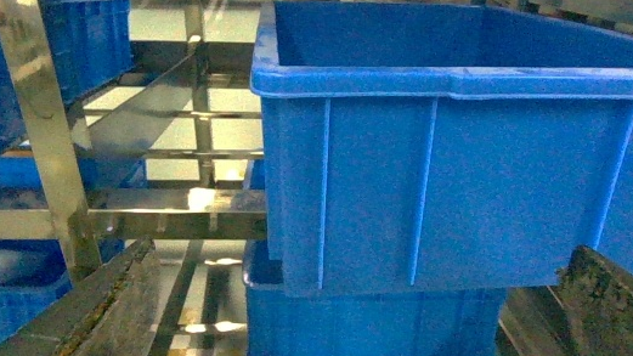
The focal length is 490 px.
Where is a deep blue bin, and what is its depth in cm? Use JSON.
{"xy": [396, 329], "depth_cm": 74.9}
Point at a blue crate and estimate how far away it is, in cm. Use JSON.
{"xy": [491, 147], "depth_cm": 31.5}
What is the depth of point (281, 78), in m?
0.278
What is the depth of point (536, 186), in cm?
33.4
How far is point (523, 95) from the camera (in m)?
0.290
